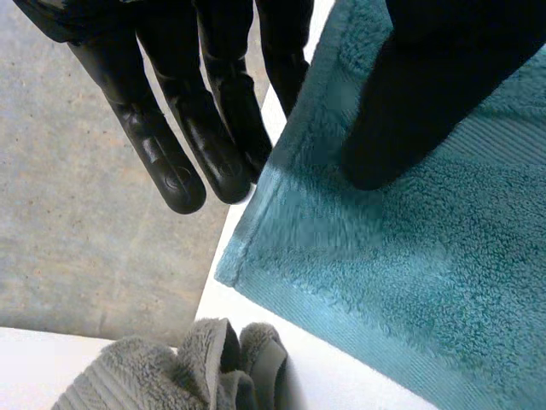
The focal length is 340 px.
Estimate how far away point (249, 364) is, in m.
0.227
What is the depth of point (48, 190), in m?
0.452
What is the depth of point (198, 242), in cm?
53.1
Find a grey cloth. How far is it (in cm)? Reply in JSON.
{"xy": [137, 373], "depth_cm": 17.2}
